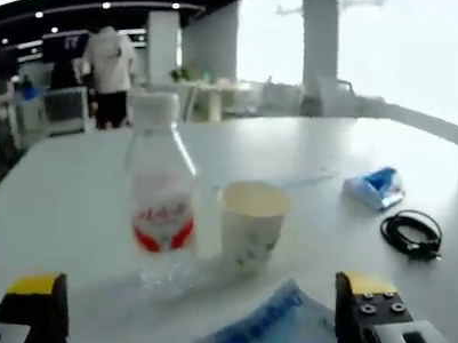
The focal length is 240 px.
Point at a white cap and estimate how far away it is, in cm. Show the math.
Position in the image: (155, 110)
Edge pixels: (155, 93), (155, 125)
Apparent span = 125 - 93 = 32 px
Physical span: about 2.1 cm
Distance from the camera = focal length * physical span / apparent span = 240 * 2.1 / 32 = 15.8 cm
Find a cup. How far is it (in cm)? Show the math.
Position in the image: (256, 207)
Edge pixels: (222, 227), (281, 227)
Apparent span = 281 - 222 = 59 px
Physical span: about 5.4 cm
Distance from the camera = focal length * physical span / apparent span = 240 * 5.4 / 59 = 22.0 cm
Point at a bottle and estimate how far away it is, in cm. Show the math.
Position in the image: (162, 173)
Edge pixels: (129, 195), (193, 195)
Apparent span = 193 - 129 = 64 px
Physical span: about 4.4 cm
Distance from the camera = focal length * physical span / apparent span = 240 * 4.4 / 64 = 16.5 cm
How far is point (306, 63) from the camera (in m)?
2.710
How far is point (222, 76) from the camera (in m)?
4.702
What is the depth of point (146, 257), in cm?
17.7
